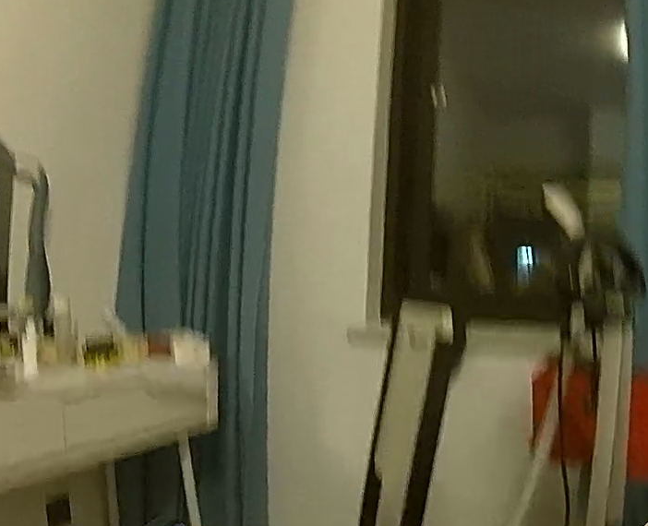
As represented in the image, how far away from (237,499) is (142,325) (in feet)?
2.024

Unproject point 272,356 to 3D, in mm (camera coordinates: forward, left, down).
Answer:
(2047, 156, 279)

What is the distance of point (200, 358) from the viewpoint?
1811 millimetres

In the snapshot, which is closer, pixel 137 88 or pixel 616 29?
pixel 616 29

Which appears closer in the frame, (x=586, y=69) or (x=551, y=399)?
(x=551, y=399)

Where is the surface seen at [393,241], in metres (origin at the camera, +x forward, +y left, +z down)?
(1.997, -0.202, -0.064)

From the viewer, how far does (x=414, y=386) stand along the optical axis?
1.256 metres

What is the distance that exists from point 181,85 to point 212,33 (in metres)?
0.194

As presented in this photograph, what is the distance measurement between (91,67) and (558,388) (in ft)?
5.329

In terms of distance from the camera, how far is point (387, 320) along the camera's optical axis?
1.950m

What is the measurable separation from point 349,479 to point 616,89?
4.455ft

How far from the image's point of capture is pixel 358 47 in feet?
6.426

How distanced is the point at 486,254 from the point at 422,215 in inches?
9.21

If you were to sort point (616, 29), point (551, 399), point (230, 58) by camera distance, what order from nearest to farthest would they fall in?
point (551, 399) → point (616, 29) → point (230, 58)

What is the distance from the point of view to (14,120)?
5.566ft

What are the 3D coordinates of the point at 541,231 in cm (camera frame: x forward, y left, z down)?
(180.3, -58.8, -9.5)

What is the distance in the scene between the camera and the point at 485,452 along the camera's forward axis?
1694 mm

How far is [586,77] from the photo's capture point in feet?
5.865

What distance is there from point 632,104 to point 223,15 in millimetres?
1291

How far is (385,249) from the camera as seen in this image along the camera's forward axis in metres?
1.968

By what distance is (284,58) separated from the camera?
2031mm

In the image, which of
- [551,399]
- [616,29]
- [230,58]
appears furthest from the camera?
[230,58]
